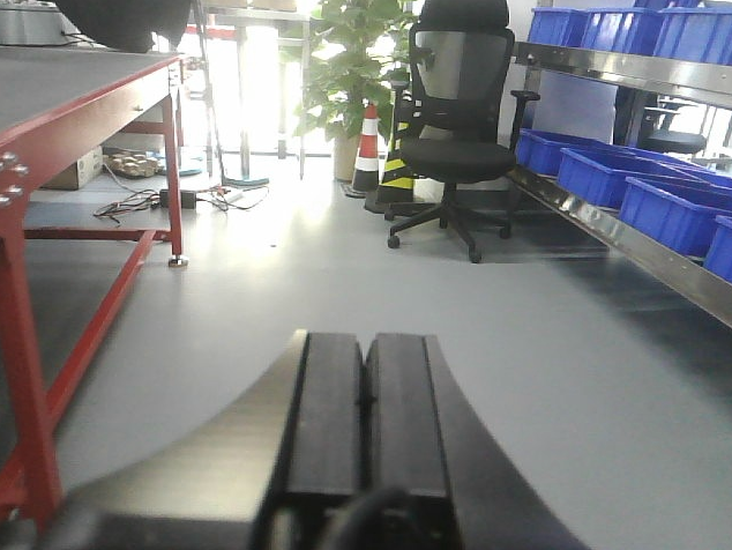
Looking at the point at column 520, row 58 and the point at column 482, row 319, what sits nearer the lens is the point at column 482, row 319.
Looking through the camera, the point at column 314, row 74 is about 3.2 metres away.
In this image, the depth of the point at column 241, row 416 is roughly 0.1 metres.
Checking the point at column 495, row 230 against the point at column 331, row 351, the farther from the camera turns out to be the point at column 495, row 230.
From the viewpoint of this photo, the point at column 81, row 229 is 2.2 metres away.
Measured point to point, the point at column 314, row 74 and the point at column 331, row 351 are 3.3 metres apart.
